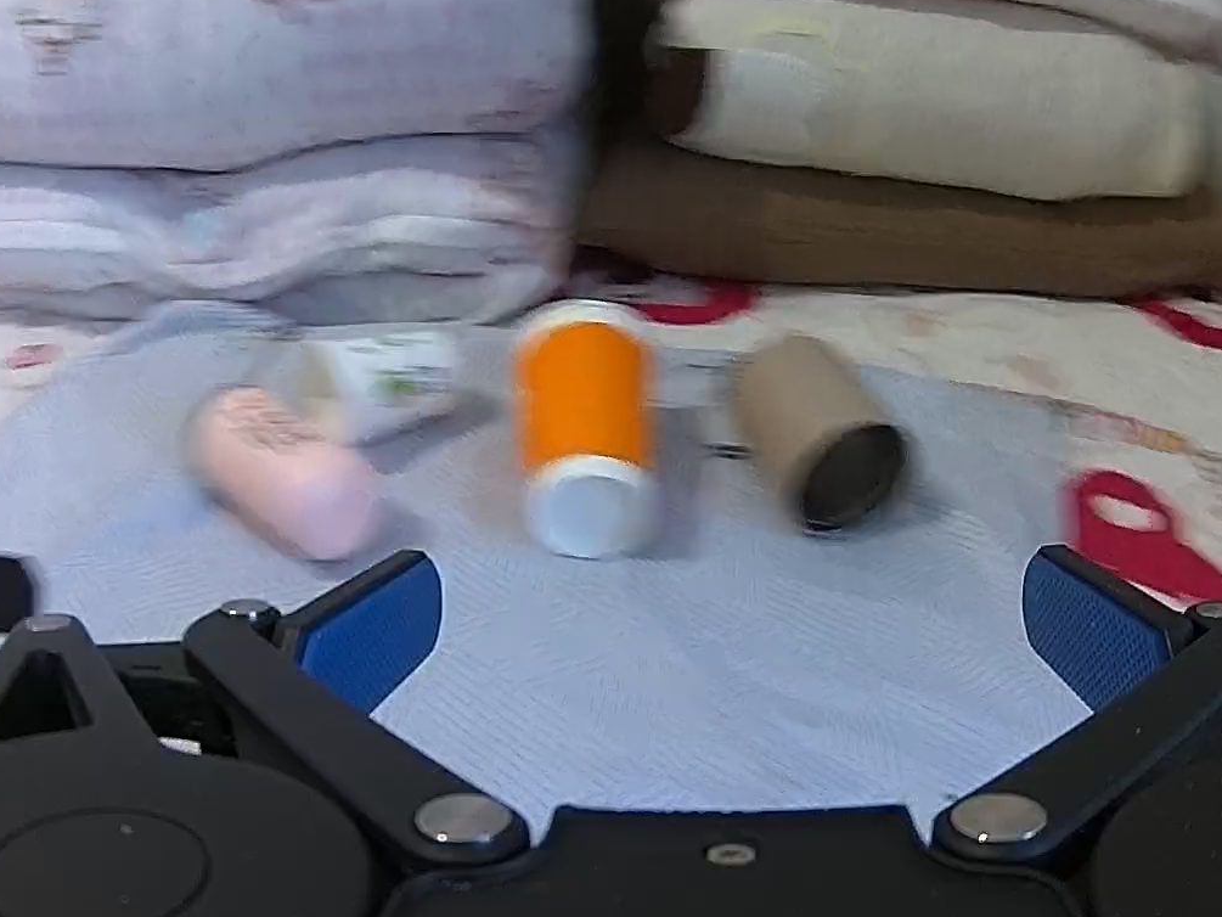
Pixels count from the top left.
Input: If this shot were printed on clear film and looked at from the front, would the orange cup @ (583, 439) appear on the right or left of the brown cup @ (817, 445)?
Output: Left
Input: If this photo were flipped vertically, which side of the brown cup @ (817, 445) would the white cup @ (392, 372) appear on, right or left?
Output: Left
Input: If air were blown at the pink cup @ (288, 476) from the outside inward toward the photo's middle, which way would the pink cup @ (288, 476) be pushed, left or right?
Output: Right
Input: If a pointer moved straight across the picture from right to left, would it pass the orange cup @ (583, 439) before the pink cup @ (288, 476)?
Output: Yes
